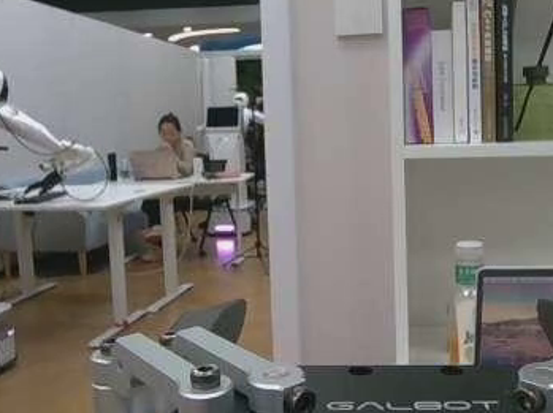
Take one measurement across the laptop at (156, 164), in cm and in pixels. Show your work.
True span ≈ 35.3 cm
Edges: (130, 164), (176, 164)
Apparent span = 176 − 130 = 46 px
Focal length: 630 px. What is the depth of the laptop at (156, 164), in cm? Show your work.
Depth = focal length × true span / apparent span = 630 × 35.3 / 46 = 483.5 cm
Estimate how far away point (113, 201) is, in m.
3.35
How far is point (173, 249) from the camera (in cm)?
380.6
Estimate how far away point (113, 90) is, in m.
5.42
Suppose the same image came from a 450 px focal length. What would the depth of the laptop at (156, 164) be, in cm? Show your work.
Depth = focal length × true span / apparent span = 450 × 35.3 / 46 = 345.3 cm
